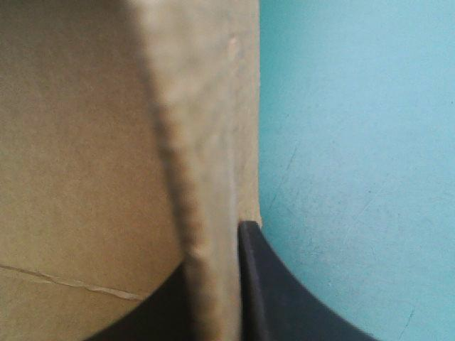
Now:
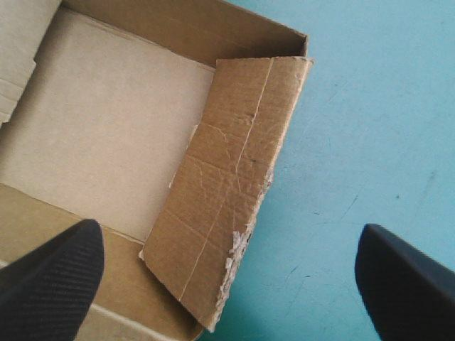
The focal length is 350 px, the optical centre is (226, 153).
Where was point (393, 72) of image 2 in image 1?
[437, 175]
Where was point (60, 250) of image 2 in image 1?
on the gripper
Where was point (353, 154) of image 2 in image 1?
[410, 263]
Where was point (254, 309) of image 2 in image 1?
out of view
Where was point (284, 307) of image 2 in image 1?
out of view
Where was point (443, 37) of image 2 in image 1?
out of view
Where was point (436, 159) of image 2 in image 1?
out of view
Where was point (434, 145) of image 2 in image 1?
out of view
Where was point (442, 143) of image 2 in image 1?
out of view
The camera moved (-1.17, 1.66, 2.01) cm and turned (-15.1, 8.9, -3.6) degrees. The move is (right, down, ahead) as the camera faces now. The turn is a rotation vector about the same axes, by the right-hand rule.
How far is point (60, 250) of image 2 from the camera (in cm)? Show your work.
Match in image 1: it moves with the camera, so can't triangulate
Depth by eye ≈ 9.5 cm
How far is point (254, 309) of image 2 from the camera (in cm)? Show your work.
Match in image 1: out of view, so can't triangulate
Depth by eye ≈ 31.3 cm
